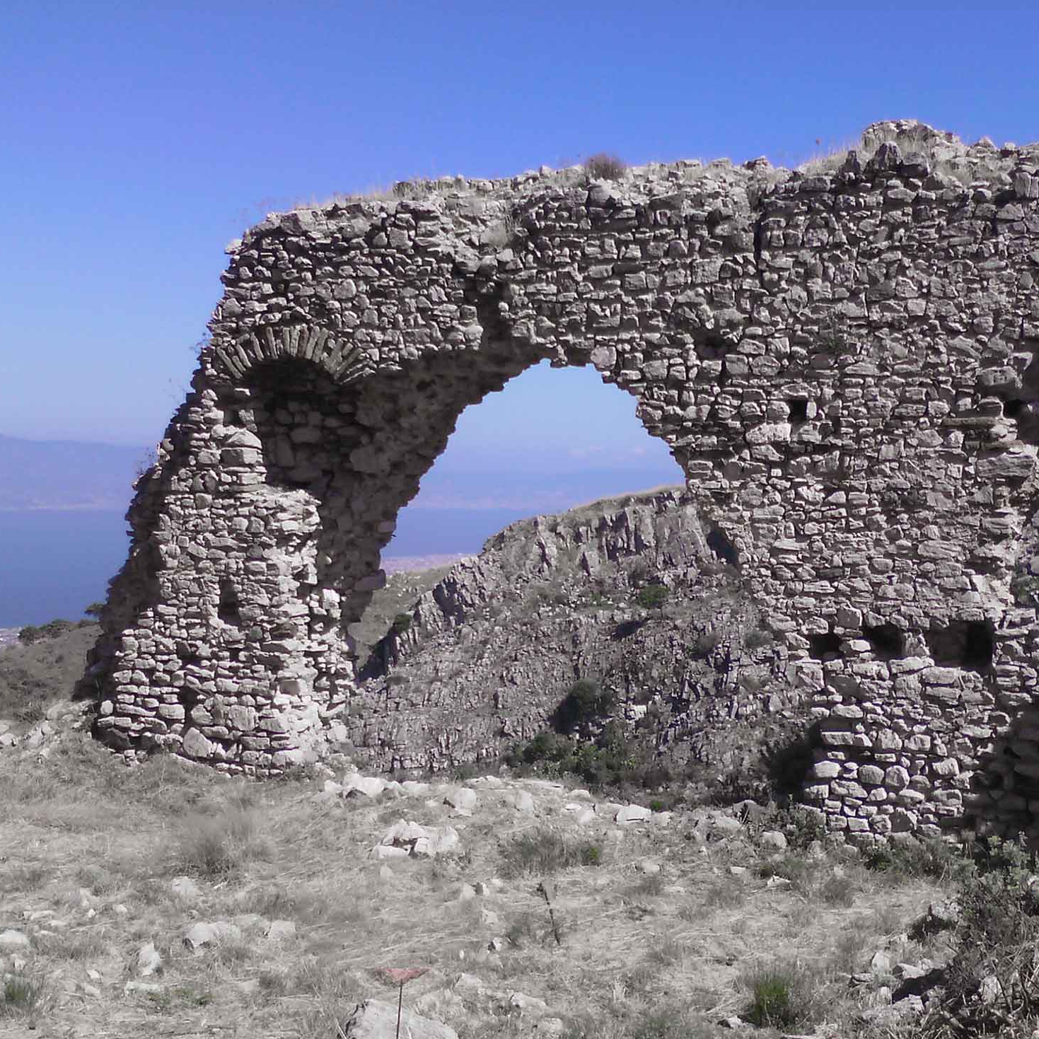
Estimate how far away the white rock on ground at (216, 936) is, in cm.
630.9
